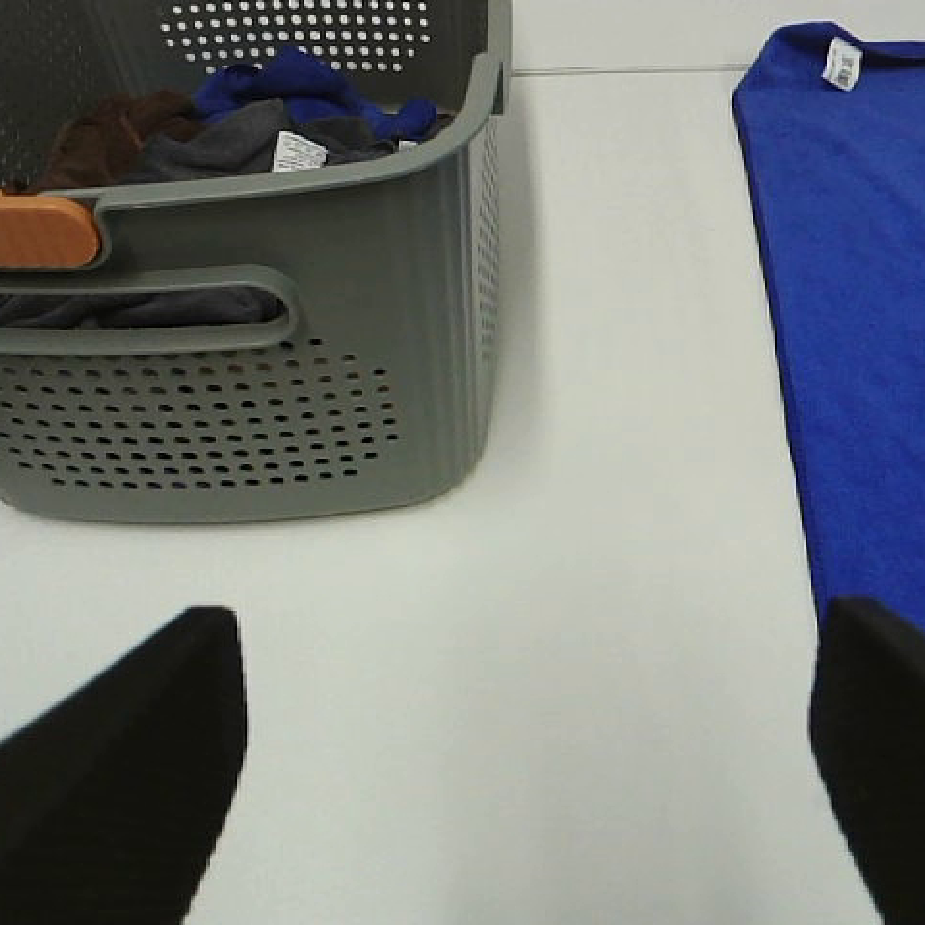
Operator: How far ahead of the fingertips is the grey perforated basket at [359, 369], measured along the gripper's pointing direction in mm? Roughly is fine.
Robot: Looks like 240 mm.
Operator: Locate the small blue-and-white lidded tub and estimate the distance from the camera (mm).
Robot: I can't spot any small blue-and-white lidded tub.
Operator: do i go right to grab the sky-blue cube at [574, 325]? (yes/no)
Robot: I don't see any sky-blue cube in this image.
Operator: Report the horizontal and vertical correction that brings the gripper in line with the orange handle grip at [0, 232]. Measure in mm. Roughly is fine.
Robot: 152 mm to the left and 24 mm up, roughly.
